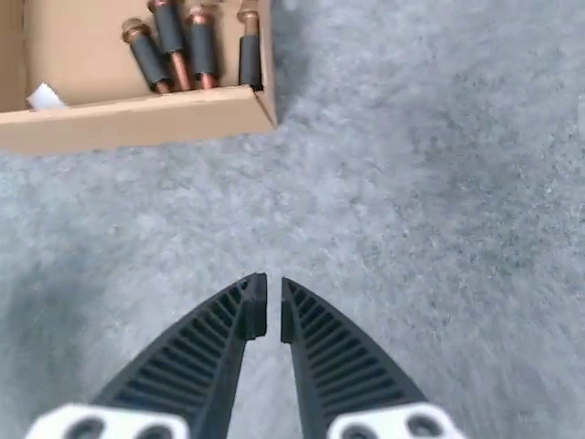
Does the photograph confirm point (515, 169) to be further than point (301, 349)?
Yes

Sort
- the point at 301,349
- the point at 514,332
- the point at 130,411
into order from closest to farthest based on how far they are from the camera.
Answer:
the point at 130,411, the point at 301,349, the point at 514,332

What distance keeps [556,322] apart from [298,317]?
0.701 feet

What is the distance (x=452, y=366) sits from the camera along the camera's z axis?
25.7 cm

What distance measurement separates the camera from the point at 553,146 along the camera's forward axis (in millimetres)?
261

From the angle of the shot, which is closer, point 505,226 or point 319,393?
point 319,393

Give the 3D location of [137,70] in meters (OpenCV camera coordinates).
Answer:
(-0.117, -0.106, 0.295)

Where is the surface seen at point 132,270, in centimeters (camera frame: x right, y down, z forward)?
(-11.7, 3.5, 28.6)

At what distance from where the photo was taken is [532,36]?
26.8 centimetres

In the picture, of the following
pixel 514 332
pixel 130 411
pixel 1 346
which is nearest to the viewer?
pixel 130 411

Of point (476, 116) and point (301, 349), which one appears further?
point (476, 116)

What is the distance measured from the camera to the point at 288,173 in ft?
0.91

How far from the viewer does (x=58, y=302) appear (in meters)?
0.29

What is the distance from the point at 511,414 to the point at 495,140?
0.17 meters

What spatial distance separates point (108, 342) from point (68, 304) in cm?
4.0

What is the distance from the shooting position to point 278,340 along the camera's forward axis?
27.0cm

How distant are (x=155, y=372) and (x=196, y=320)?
0.80 inches

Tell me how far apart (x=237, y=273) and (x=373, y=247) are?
0.09m

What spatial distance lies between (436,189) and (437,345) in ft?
0.32

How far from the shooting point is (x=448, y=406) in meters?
0.26

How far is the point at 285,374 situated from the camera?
0.880ft

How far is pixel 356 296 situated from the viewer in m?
0.27

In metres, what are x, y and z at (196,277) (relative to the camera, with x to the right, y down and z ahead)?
(-0.071, 0.039, 0.280)
